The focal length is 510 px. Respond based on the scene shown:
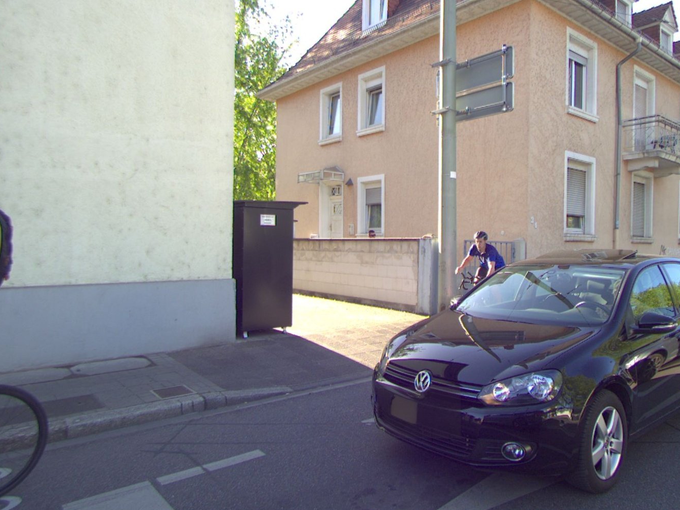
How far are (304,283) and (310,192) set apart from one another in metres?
6.48

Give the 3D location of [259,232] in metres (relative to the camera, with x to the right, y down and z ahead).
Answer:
(-1.18, -0.31, 7.54)

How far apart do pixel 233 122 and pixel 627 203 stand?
13.1 meters

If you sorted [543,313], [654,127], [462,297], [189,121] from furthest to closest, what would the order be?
[654,127], [189,121], [543,313], [462,297]

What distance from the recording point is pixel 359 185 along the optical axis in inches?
663

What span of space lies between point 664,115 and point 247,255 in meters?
13.2

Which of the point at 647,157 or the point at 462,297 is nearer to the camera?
the point at 462,297

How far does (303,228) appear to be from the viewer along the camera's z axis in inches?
769

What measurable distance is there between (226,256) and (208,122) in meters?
1.79

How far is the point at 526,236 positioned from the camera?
39.2ft

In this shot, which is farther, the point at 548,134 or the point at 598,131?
the point at 598,131

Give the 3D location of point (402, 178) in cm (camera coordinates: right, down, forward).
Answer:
(187, -221, 1528)

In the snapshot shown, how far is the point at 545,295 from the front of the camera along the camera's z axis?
5.41 m

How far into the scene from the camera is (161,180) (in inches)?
262

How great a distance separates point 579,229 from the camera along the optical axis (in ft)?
45.5

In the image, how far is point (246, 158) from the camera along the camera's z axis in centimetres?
2834

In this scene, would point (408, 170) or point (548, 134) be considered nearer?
point (548, 134)

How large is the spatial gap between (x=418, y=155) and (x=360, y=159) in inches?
105

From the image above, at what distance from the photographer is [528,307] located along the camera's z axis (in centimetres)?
529

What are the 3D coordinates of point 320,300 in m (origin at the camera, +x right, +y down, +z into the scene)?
(-0.45, 1.01, 11.76)

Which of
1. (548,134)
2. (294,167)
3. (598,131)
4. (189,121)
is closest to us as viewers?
(189,121)

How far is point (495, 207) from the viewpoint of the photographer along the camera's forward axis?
41.6 ft

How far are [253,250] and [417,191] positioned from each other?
8.24 meters
